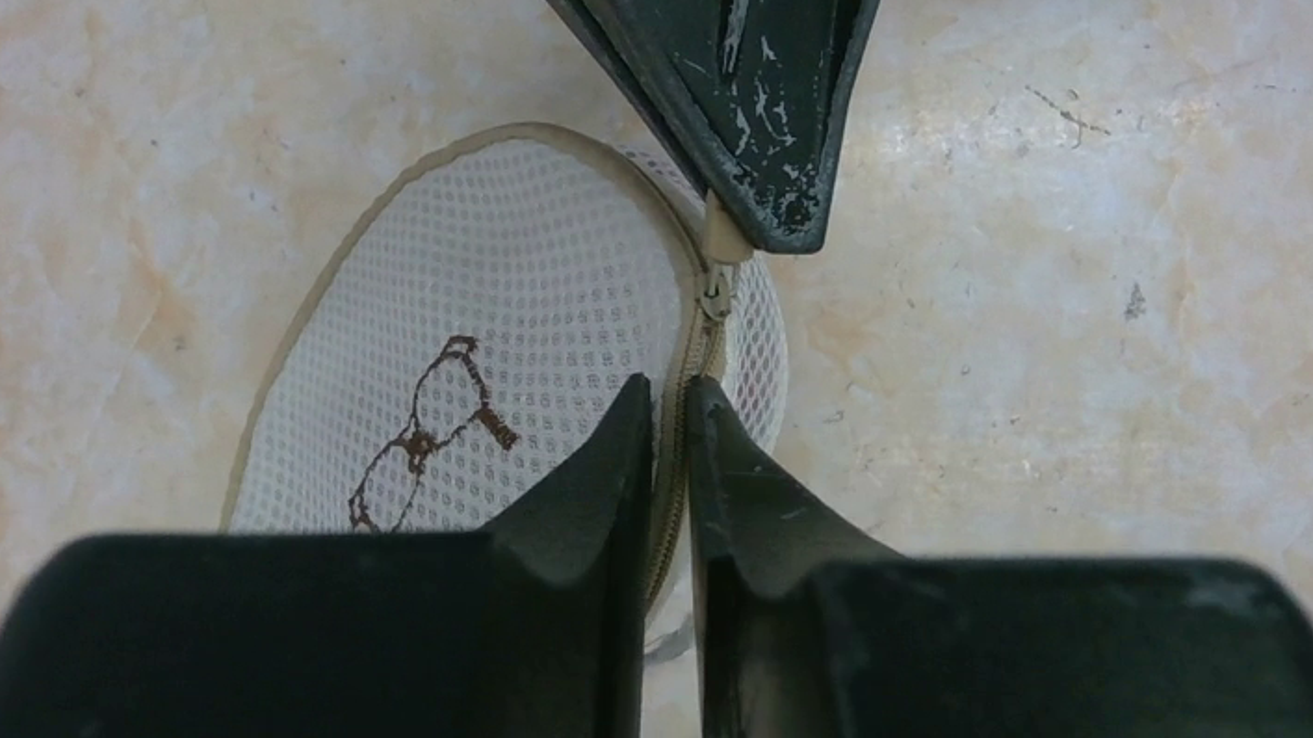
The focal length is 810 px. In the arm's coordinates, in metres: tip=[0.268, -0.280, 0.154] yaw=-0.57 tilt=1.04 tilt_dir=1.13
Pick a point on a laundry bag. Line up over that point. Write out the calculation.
Laundry bag: pixel (504, 331)
Spot straight below the gripper: (672, 398)
Offset right in the image ≈ -0.047 m
Offset up in the image ≈ 0.016 m
Image right, in the arm's axes = (cos(yaw), sin(yaw)) = (cos(-0.57), sin(-0.57)) = (0.842, -0.540)
Image up, in the arm's axes = (-sin(yaw), cos(yaw)) = (0.540, 0.842)
Move = offset right × image right + offset up × image up = -0.047 × (0.842, -0.540) + 0.016 × (0.540, 0.842) = (-0.031, 0.039) m
Goal = tip + move = (0.268, -0.280) + (-0.031, 0.039) = (0.237, -0.241) m
Distance to move = √((-0.031)² + 0.039²) = 0.050 m
Lined up before moving (within 0.02 m)? 0.050 ≥ 0.02, so no
